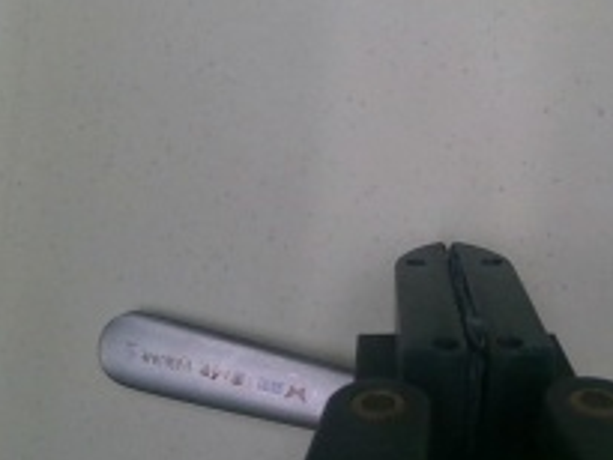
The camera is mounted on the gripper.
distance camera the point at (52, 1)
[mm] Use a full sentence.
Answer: Looking through the camera, the point at (52, 1) is about 129 millimetres away.
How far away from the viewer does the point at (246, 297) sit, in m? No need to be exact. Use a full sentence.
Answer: In camera coordinates, the point at (246, 297) has a depth of 0.12 metres.
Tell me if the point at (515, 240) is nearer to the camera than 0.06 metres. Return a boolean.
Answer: false
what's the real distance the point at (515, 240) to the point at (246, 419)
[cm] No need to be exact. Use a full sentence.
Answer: In the real scene, the point at (515, 240) and the point at (246, 419) are separated by 6 centimetres, point to point.
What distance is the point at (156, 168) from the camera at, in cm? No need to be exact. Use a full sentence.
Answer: The distance between the lens and the point at (156, 168) is 12 centimetres.
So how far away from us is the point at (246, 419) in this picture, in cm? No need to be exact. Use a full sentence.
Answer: In camera coordinates, the point at (246, 419) has a depth of 12 centimetres.
